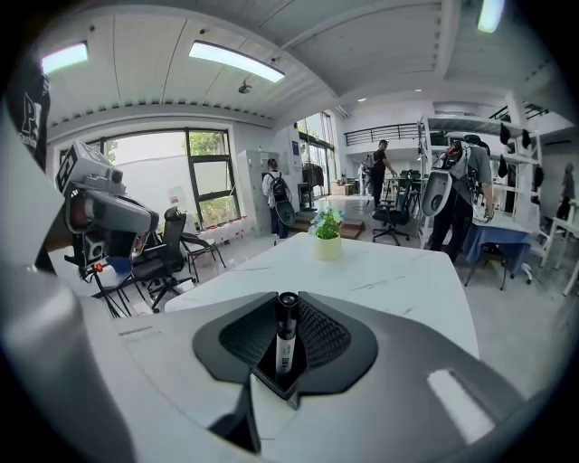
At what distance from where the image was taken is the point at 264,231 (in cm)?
300.8

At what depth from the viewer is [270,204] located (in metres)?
2.588

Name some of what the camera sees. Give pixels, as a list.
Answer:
- pen (287, 330)

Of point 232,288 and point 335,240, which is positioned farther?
point 335,240

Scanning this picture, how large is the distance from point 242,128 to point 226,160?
834 mm

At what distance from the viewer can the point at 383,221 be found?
6.335ft

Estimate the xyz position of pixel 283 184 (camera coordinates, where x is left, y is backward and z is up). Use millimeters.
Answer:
(128, -2471, 811)

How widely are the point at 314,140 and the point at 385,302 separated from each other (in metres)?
5.177

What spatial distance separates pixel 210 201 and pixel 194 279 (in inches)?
70.74

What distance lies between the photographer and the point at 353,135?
463.2 centimetres

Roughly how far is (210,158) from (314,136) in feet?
11.733

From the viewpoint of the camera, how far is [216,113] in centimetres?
205.9

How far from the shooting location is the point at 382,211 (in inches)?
77.38

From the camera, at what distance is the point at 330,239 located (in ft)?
1.493

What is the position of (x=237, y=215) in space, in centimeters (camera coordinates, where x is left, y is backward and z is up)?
(131.5, -323.9, 29.0)

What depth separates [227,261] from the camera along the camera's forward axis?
81.08 inches

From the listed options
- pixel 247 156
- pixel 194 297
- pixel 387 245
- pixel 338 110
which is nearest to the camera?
pixel 194 297

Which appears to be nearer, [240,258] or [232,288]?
[232,288]
